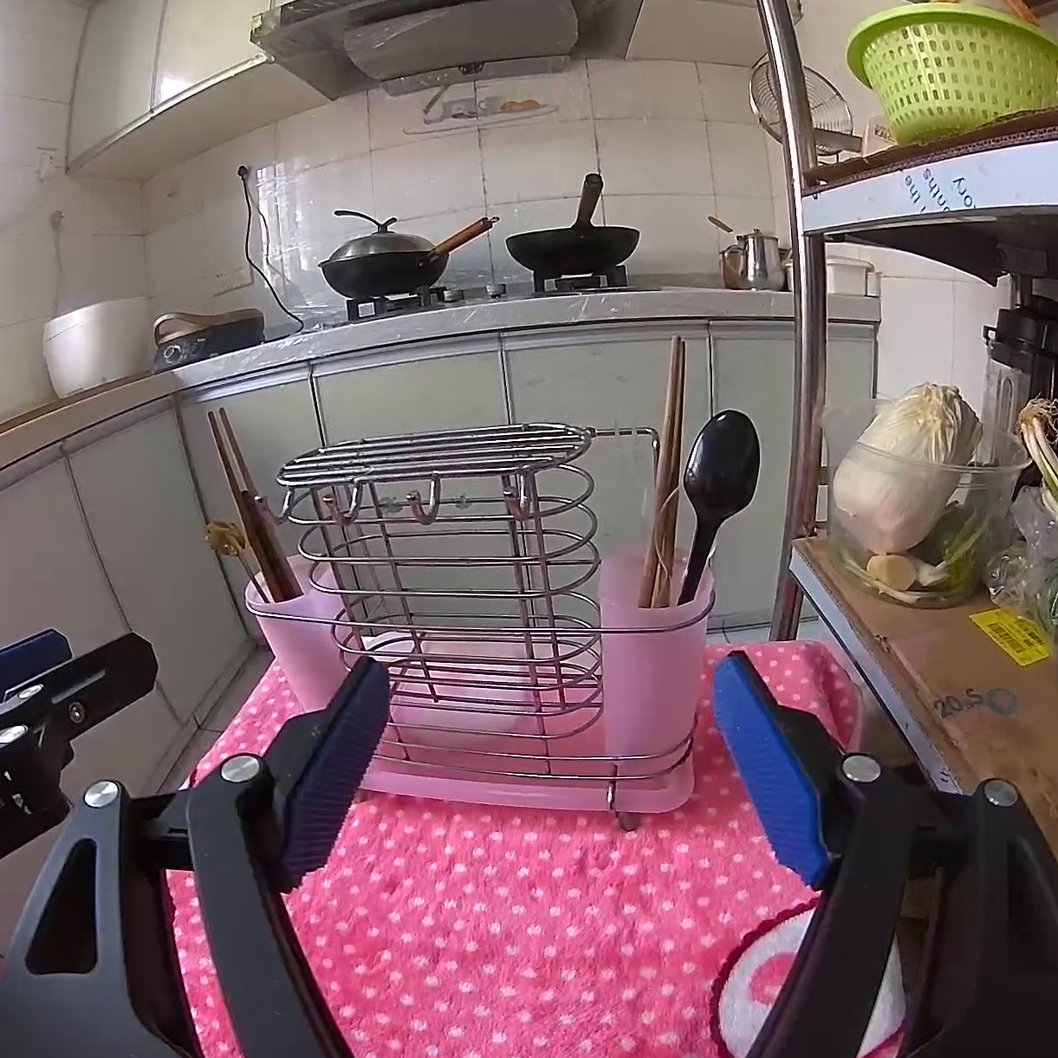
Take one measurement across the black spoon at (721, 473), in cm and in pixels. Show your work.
Physical span ≈ 8.8 cm
Edges: (700, 581), (734, 410)
Apparent span = sqrt((734 - 700)^2 + (581 - 410)^2) = 174 px
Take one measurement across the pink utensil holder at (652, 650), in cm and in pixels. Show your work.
Physical span ≈ 5.2 cm
Edges: (602, 662), (703, 662)
Apparent span = 703 - 602 = 101 px
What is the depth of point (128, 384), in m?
0.819
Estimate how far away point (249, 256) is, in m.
1.369
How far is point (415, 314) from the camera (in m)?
0.935
